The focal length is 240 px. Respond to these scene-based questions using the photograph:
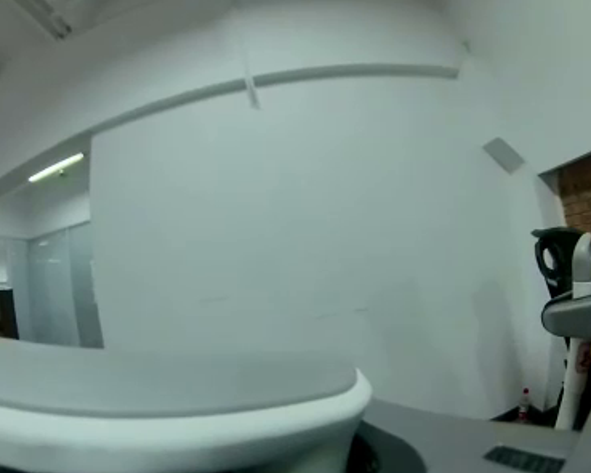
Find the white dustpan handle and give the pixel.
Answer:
[69, 401]

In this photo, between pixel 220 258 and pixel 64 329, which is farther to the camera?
pixel 64 329

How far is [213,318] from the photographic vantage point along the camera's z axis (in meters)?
1.033

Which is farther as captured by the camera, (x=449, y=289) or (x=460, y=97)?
(x=460, y=97)

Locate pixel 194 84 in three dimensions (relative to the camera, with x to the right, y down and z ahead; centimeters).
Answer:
(-52.0, -84.1, 114.5)

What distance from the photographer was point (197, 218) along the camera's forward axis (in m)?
1.097

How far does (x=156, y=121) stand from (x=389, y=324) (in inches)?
63.51

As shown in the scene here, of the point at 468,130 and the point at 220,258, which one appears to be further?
the point at 468,130

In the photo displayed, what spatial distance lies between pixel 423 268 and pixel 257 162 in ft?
3.084

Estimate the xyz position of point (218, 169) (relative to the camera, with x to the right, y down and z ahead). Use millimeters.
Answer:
(-369, -336, 1135)

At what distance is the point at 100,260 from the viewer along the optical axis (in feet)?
3.439

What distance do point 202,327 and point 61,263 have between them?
393.6 cm

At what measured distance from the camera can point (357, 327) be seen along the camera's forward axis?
1.050 m

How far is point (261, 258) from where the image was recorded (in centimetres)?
108.0

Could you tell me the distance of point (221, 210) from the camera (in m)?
1.105

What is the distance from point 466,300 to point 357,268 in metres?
0.607

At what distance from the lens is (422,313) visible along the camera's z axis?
106.7 centimetres

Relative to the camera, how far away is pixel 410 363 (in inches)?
40.55
